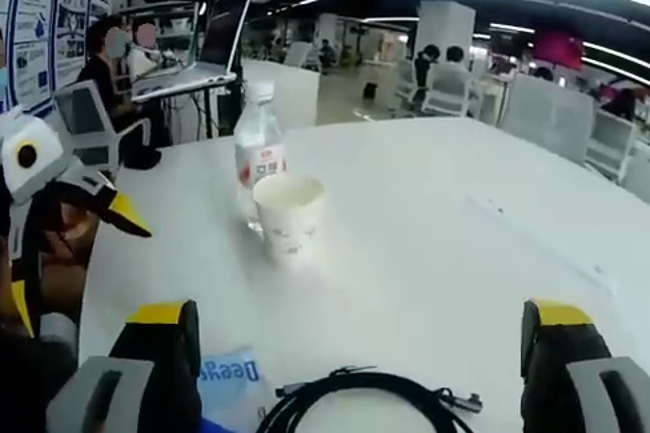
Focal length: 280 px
Query: How far does the paper cup extend at its longest?
Result: 3.8 in.
Query: How wide is the paper cup, for grasping purposes?
Result: 2.3 in.
Query: Not the pixel distance, the real one: how far is the bottle seen at (259,151) from the paper cup seen at (289,200)?
Result: 2.8 in.
